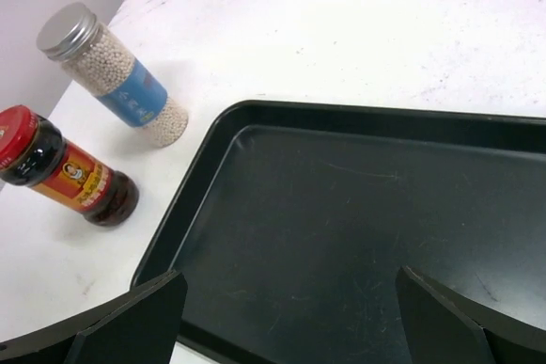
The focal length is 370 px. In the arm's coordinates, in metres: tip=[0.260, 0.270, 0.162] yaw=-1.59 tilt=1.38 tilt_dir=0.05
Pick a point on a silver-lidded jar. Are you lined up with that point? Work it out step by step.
Silver-lidded jar: at (73, 38)
Spot straight below the gripper: (370, 341)
Error right in the picture: about -0.198 m
Error up in the picture: about 0.243 m
Picture right, in the arm's axes = (cos(yaw), sin(yaw)) = (cos(-1.59), sin(-1.59)) = (-0.019, -1.000)
Picture up, in the arm's axes = (-sin(yaw), cos(yaw)) = (1.000, -0.019)
Move = error right * picture right + error up * picture up = -0.198 * (-0.019, -1.000) + 0.243 * (1.000, -0.019) = (0.247, 0.193) m
Goal = tip + move = (0.260, 0.270) + (0.247, 0.193) = (0.507, 0.463) m
Length of the move = sqrt(0.247^2 + 0.193^2) = 0.313 m
Lined up (within 0.02 m)? 0.313 >= 0.02, so no
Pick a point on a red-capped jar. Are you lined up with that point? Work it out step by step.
Red-capped jar: at (40, 160)
Spot straight below the gripper: (370, 341)
Error right in the picture: about -0.249 m
Error up in the picture: about 0.153 m
Picture right, in the arm's axes = (cos(yaw), sin(yaw)) = (cos(-1.59), sin(-1.59)) = (-0.019, -1.000)
Picture up, in the arm's axes = (-sin(yaw), cos(yaw)) = (1.000, -0.019)
Move = error right * picture right + error up * picture up = -0.249 * (-0.019, -1.000) + 0.153 * (1.000, -0.019) = (0.158, 0.246) m
Goal = tip + move = (0.260, 0.270) + (0.158, 0.246) = (0.418, 0.516) m
Length of the move = sqrt(0.158^2 + 0.246^2) = 0.292 m
Lined up (within 0.02 m)? 0.292 >= 0.02, so no
